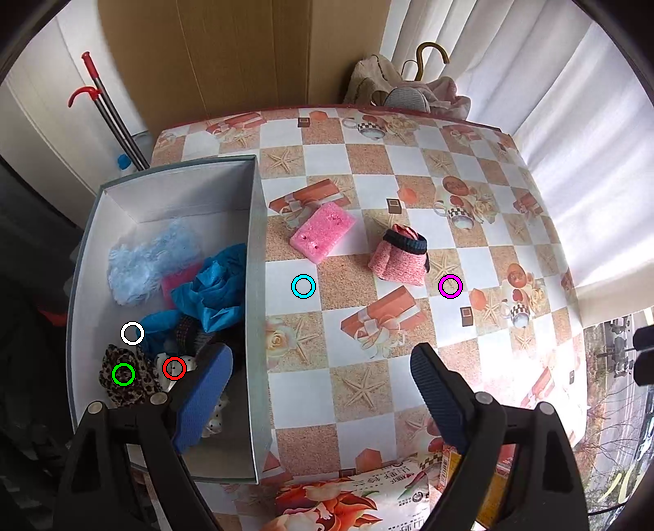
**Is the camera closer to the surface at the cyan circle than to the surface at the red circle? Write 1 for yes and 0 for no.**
0

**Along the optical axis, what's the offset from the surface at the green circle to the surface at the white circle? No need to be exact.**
9 cm.

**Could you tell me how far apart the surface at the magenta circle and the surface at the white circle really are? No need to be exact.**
41 cm.

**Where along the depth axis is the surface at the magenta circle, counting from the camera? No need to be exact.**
30 cm.

